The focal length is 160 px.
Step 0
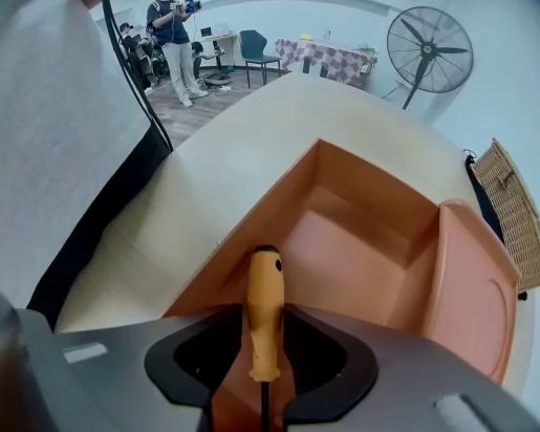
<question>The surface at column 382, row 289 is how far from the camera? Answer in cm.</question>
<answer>11.8 centimetres</answer>
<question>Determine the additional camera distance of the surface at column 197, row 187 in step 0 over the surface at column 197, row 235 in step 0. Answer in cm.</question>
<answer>2.9 centimetres</answer>
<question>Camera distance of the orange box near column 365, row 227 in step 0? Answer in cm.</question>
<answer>14.6 centimetres</answer>
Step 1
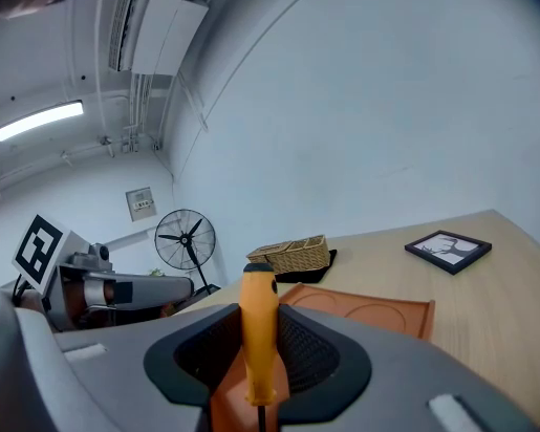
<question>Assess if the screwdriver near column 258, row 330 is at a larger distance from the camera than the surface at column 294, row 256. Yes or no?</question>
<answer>No</answer>
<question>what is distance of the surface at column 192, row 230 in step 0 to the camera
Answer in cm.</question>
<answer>15.1 centimetres</answer>
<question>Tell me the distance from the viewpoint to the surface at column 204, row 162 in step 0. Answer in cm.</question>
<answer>19.7 centimetres</answer>
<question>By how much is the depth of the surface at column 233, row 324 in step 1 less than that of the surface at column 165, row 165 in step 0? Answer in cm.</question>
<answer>10.9 centimetres</answer>
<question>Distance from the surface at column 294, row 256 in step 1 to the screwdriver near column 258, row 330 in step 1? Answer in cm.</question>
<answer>45.8 centimetres</answer>
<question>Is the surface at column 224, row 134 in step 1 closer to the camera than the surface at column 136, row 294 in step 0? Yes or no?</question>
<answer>No</answer>
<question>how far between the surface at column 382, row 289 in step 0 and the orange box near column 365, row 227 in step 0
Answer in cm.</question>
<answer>6.2 centimetres</answer>
